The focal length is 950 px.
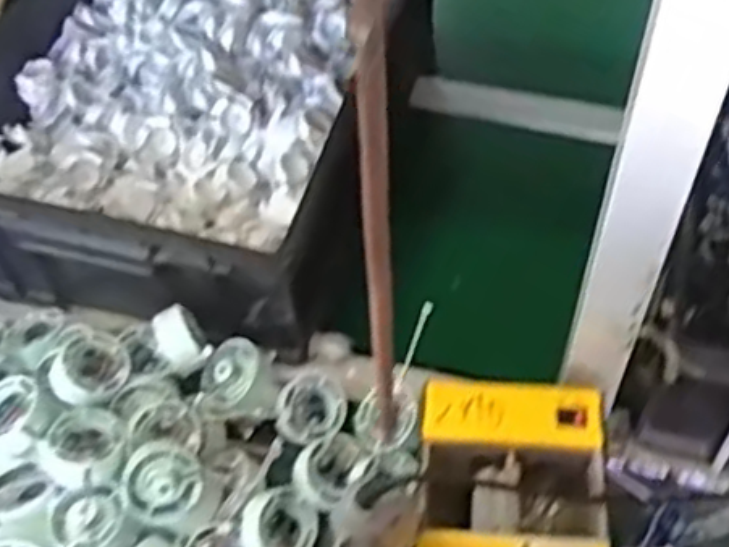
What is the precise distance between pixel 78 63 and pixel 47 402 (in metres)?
0.327

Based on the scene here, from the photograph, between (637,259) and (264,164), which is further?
(264,164)

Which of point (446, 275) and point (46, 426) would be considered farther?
point (446, 275)

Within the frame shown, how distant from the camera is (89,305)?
35.30 inches

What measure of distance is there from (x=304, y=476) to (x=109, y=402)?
164mm

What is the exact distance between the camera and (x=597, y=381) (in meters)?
0.680

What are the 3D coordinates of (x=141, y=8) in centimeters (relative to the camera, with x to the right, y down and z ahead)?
(-21.5, -25.7, 90.8)

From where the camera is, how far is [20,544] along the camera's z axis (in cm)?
72.1

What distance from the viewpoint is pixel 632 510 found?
2.548 ft

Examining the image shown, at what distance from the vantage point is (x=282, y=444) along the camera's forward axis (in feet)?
2.619

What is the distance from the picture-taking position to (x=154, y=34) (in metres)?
0.899

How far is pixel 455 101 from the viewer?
103.7 cm

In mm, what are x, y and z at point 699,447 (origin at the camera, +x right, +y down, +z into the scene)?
(280, 142, 797)

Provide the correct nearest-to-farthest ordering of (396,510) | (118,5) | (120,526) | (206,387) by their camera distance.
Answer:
(396,510), (120,526), (206,387), (118,5)

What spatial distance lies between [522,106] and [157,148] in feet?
1.324

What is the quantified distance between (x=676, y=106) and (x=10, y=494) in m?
0.585

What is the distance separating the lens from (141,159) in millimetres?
864

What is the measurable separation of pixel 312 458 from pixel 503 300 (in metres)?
0.247

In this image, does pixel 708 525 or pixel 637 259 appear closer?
pixel 637 259

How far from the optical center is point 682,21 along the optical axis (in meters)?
0.410

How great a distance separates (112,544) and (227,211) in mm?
269

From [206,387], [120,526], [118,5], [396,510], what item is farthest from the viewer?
[118,5]

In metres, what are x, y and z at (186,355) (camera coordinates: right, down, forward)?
(-0.143, 0.063, 0.804)
